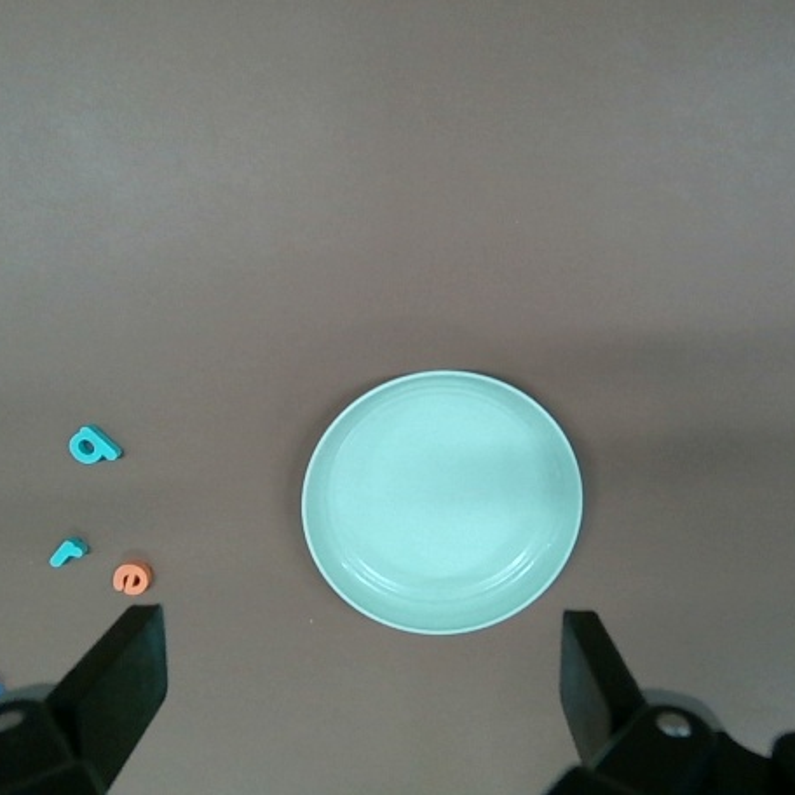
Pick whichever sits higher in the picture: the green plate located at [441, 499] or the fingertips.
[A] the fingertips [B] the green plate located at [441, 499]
B

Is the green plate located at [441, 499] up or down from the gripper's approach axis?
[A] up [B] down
B

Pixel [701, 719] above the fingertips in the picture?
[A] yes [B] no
B

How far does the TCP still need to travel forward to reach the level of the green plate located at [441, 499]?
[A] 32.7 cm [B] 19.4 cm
A

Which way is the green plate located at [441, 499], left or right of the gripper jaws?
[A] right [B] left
A

